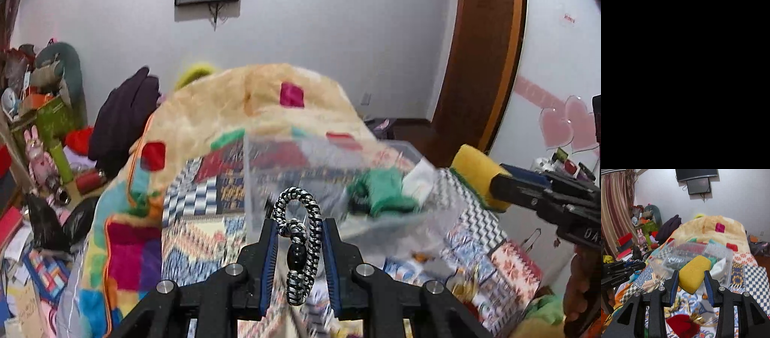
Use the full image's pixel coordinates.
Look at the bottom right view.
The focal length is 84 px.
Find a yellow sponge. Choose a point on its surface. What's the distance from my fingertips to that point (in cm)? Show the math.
Where the fingertips would meet: pixel (691, 275), depth ~ 12.9 cm
Yellow sponge: pixel (694, 272), depth ~ 11.5 cm
Ahead = object depth - fingertip depth = 11.5 - 12.9 = -1.4 cm
Right of the fingertips ~ 0.4 cm
Down from the fingertips ~ -0.9 cm
Total distance = sqrt(ahead**2 + right**2 + down**2) = sqrt((-1.4)**2 + 0.4**2 + (-0.9)**2) = 1.7 cm
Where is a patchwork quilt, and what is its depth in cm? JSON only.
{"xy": [755, 275], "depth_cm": 25.1}
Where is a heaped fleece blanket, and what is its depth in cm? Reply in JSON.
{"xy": [720, 230], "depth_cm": 68.4}
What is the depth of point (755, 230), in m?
1.238
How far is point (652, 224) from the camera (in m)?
1.595
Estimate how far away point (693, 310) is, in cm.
19.0
